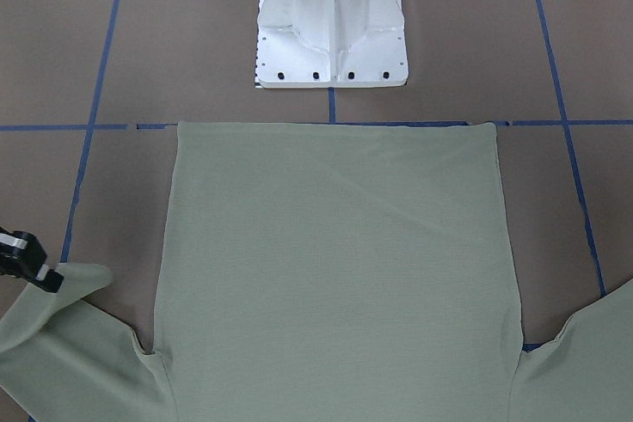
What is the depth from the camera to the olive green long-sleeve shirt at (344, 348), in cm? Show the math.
Actual size ~ 50.1 cm
Edge pixels: (165, 338), (524, 357)
Size in the image = sqrt((524 - 165)**2 + (357 - 338)**2) = 360 px
Focal length ~ 590 px
Depth = focal length * actual size / size in the image = 590 * 50.1 / 360 = 82.1 cm
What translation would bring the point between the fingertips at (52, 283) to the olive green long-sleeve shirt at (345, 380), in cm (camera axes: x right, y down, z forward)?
33.4, 13.4, 12.1
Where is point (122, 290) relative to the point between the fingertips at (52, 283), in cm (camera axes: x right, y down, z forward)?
1.0, 1.2, 16.9
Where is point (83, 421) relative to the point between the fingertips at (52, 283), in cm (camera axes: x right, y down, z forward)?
-0.8, 18.3, 9.2
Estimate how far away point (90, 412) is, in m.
0.78
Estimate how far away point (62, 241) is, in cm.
88.5
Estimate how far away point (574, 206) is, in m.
0.96
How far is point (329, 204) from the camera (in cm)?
92.8
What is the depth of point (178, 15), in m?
1.08
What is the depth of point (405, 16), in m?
1.07
